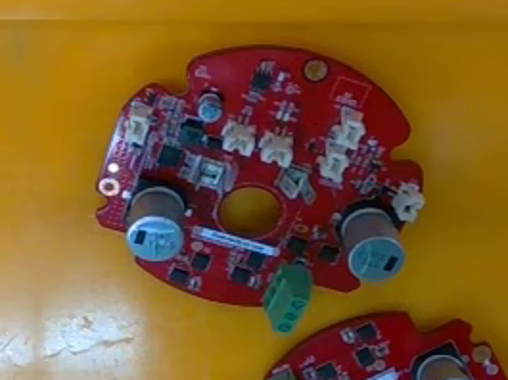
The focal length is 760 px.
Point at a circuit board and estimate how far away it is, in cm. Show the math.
Location: (315, 137)
Edges: (100, 175), (420, 175)
Apparent size = 420 - 100 = 320 px
Physical size ≈ 9.3 cm
Distance = focal length * physical size / apparent size = 760 * 9.3 / 320 = 22.1 cm
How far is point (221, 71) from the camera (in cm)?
20.4
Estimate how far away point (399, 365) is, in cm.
25.0
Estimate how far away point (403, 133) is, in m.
0.213
